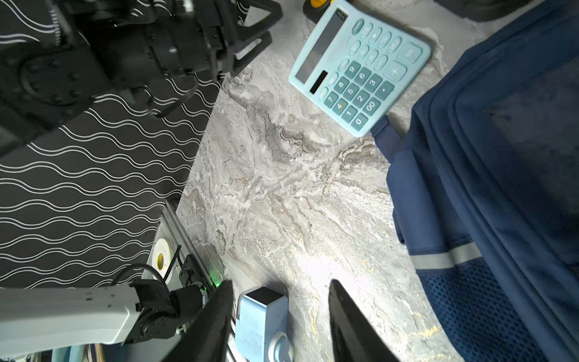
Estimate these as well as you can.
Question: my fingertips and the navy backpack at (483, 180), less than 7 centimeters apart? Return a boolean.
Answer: false

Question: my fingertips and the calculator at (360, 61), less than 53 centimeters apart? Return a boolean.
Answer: true

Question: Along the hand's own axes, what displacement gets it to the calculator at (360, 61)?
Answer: 10.6 centimeters to the right, 9.8 centimeters up and 25.4 centimeters forward

